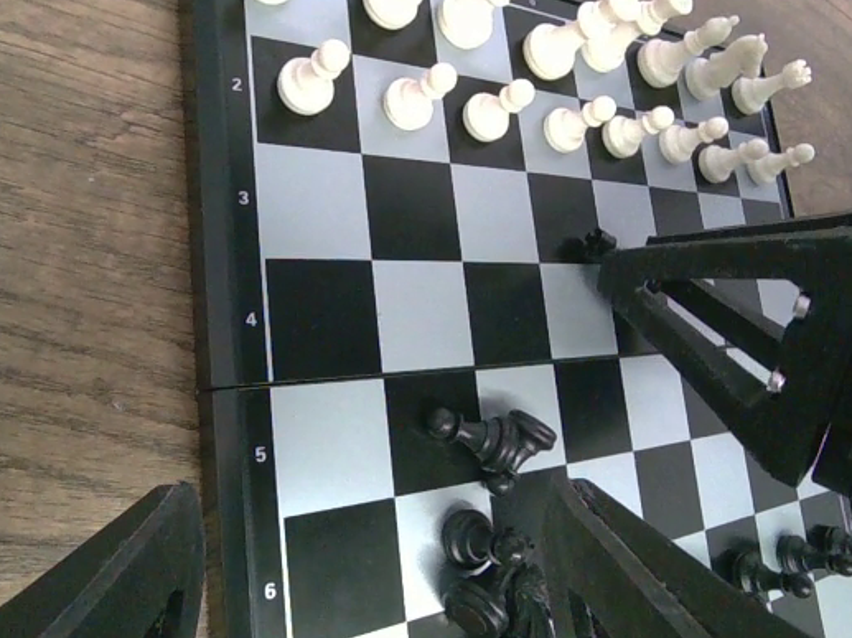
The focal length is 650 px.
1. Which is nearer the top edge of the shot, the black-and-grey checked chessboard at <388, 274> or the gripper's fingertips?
The black-and-grey checked chessboard at <388, 274> is closer to the top edge than the gripper's fingertips.
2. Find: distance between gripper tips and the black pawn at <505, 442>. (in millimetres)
The distance separating the black pawn at <505, 442> from the fingertips is 88 mm.
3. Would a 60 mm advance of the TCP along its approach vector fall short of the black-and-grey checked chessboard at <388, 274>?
Yes
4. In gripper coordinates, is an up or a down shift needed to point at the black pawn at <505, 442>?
For pointing at the black pawn at <505, 442>, the required vertical shift in the gripper's own frame is down.
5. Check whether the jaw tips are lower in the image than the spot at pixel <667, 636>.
No.
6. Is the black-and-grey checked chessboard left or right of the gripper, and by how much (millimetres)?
To line the gripper up with the black-and-grey checked chessboard, it needs to move 4 mm right.
